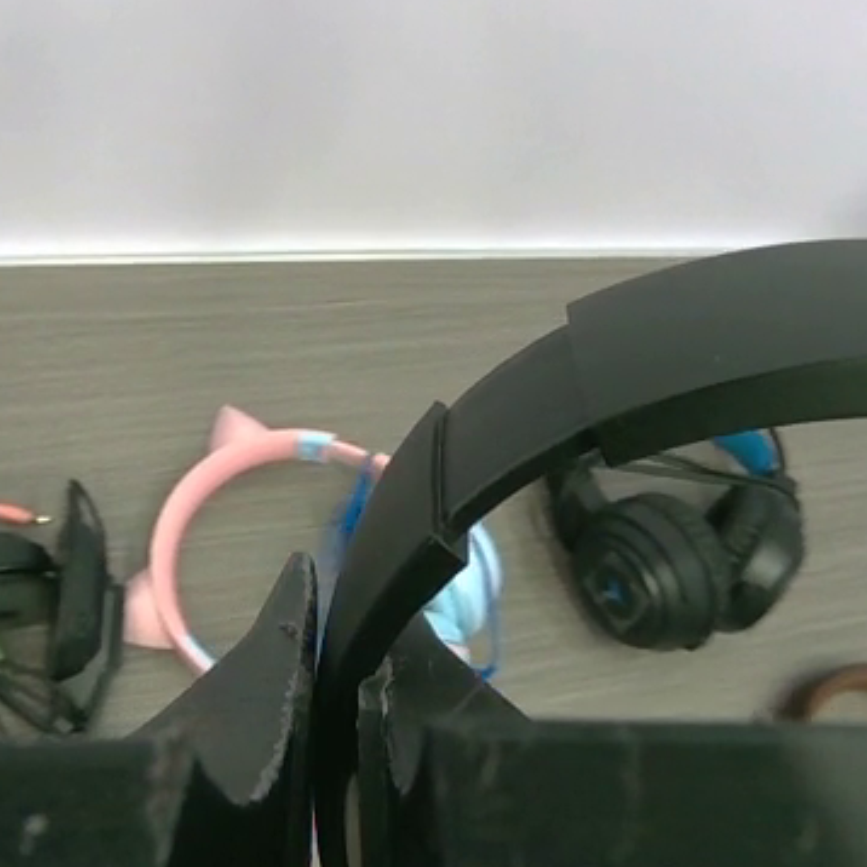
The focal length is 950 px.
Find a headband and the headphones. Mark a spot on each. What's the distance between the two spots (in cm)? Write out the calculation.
Headband: pixel (827, 328), depth ≈ 7.7 cm
Headphones: pixel (664, 570), depth ≈ 56.3 cm
Gap in the image plane ≈ 15.8 cm
Depth gap = 56.3 − 7.7 = 48.6 cm
Total distance = √(gap in the image plane² + depth gap²) = √(15.8² + 48.6²) = 51.1 cm
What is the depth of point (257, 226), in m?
0.683
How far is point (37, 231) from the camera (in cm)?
63.9
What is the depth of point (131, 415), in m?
0.617
